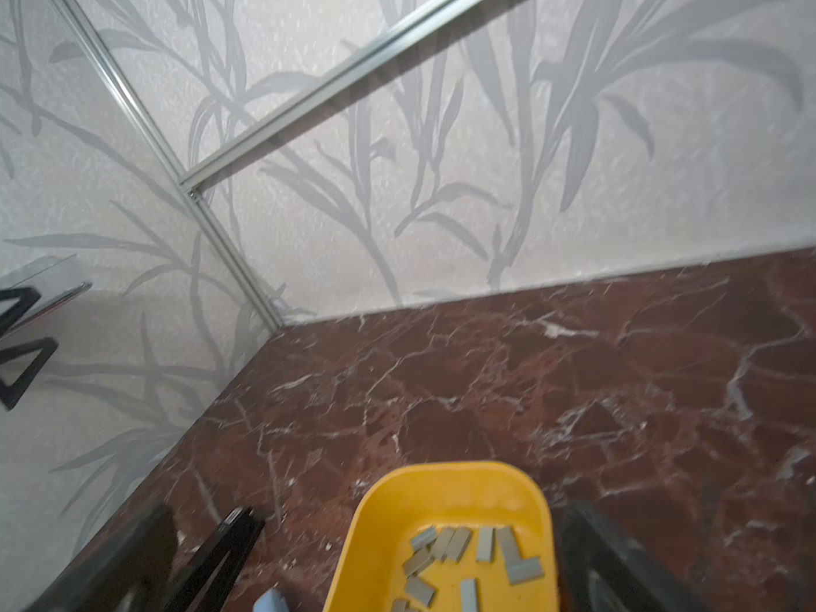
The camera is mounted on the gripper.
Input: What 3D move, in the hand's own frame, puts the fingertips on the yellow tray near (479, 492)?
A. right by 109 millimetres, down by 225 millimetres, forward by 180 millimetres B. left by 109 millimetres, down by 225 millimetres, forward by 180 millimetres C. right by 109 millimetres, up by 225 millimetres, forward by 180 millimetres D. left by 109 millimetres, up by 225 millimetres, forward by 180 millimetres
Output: A.
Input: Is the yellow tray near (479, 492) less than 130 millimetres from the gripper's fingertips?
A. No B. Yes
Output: A.
